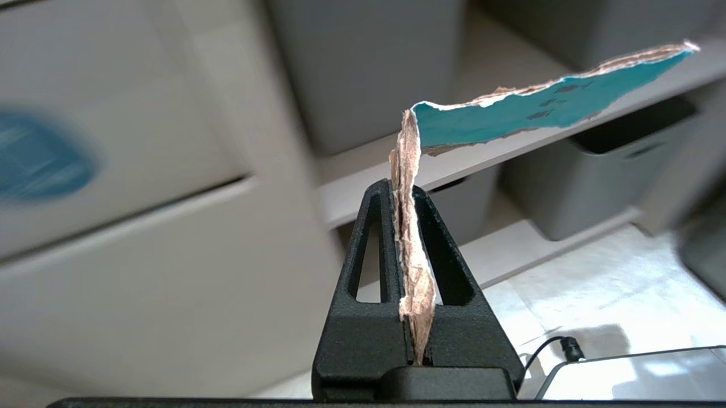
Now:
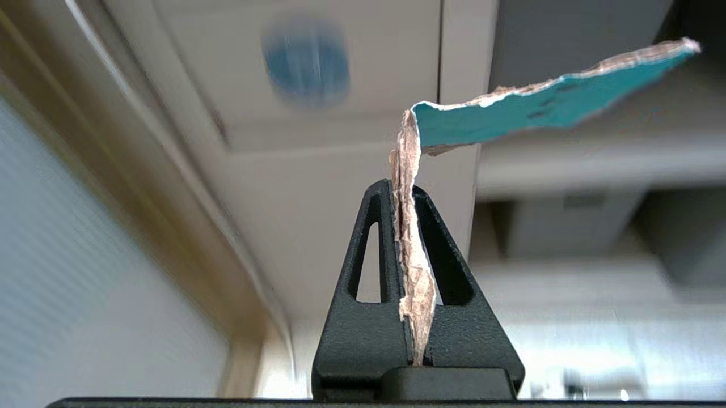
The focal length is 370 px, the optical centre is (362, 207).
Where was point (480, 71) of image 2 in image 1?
[269, 93]
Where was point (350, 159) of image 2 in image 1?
[148, 237]
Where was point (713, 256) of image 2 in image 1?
[570, 204]
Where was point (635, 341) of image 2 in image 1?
[530, 301]
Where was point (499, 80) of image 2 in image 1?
[315, 87]
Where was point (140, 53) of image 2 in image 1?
out of view
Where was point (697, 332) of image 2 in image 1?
[574, 271]
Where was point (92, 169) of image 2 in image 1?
out of view
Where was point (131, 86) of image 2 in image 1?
out of view
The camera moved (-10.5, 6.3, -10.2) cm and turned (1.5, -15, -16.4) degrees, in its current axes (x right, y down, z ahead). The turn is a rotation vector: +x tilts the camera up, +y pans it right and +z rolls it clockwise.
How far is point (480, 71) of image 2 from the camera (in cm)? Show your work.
Match in image 1: (269, 93)
Lens distortion: small
Without the rotation = (269, 93) rotated by (-1.5, 15, 16.4) degrees = (400, 98)
Disparity in x = 400 - 480 = -80 px
Pixels from centre = 400 - 362 = 38 px
Depth = (focal length * move right - pixels from centre * move ahead) / disparity = (370 * (-10.5) - 38 * (-10.2)) / (-80) = (-3885 - (-387.6)) / (-80) = -3497.4 / (-80) = 43.7 cm
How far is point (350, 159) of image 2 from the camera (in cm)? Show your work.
Match in image 1: (148, 237)
Lens distortion: small
Without the rotation = (148, 237) rotated by (-1.5, 15, 16.4) degrees = (260, 201)
Disparity in x = 260 - 350 = -90 px
Pixels from centre = 260 - 362 = -102 px
Depth = (focal length * move right - pixels from centre * move ahead) / disparity = (370 * (-10.5) - (-102) * (-10.2)) / (-90) = (-3885 - 1040.4) / (-90) = -4925.4 / (-90) = 54.7 cm
